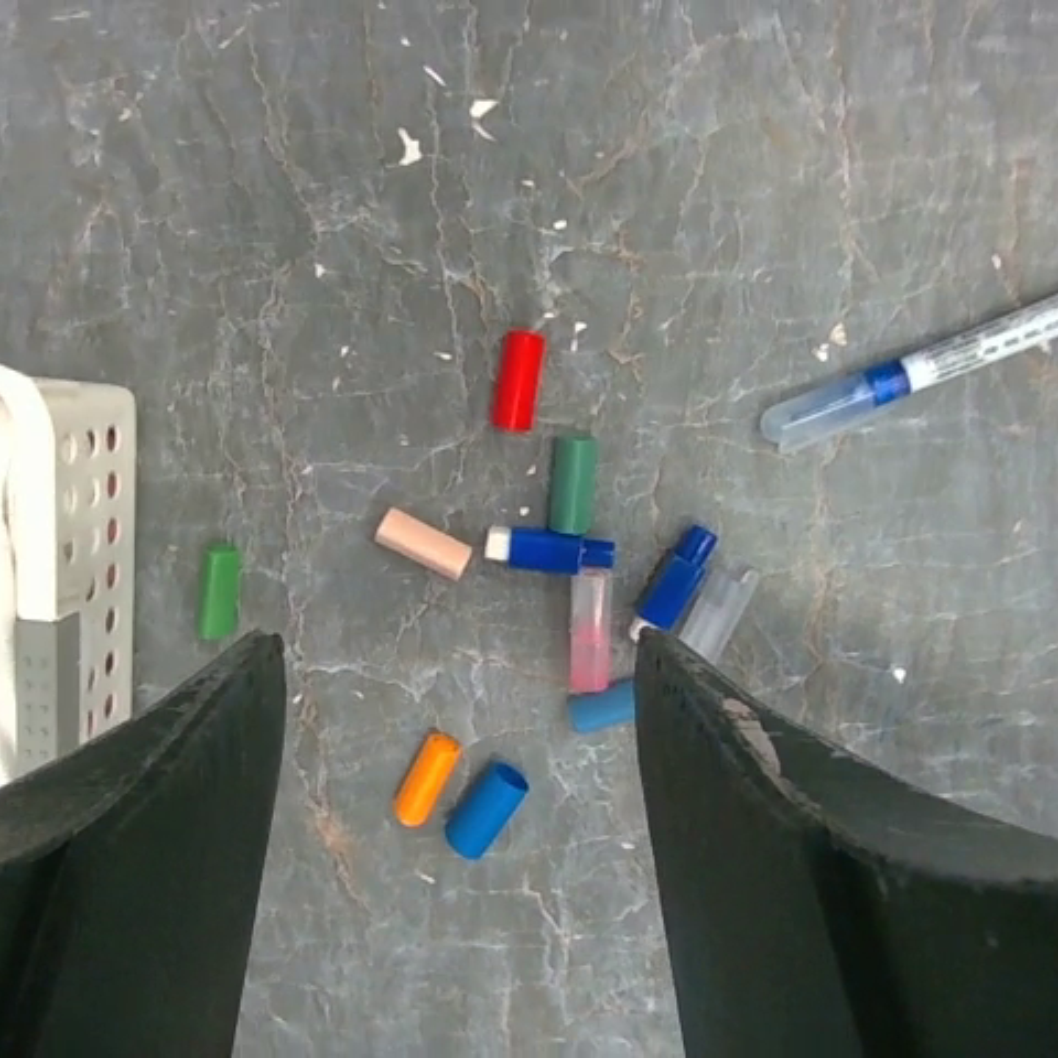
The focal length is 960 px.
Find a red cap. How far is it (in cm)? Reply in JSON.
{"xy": [521, 362], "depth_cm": 29.4}
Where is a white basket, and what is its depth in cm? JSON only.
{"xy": [73, 417], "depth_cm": 26.8}
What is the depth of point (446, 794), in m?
0.33
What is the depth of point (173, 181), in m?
0.30
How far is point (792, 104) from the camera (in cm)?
27.9
